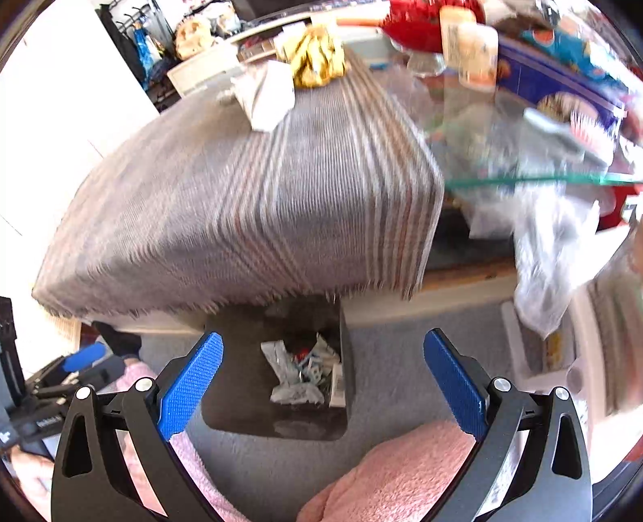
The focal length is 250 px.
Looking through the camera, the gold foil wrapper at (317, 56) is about 22.9 centimeters away.
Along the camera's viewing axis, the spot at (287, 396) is 36.7 centimeters out.
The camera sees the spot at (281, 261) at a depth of 21.8 centimeters.
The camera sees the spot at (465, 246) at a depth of 31.2 centimeters.
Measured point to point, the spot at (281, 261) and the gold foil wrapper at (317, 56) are 25.2 centimeters apart.
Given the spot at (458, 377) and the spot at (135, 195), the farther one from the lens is the spot at (135, 195).
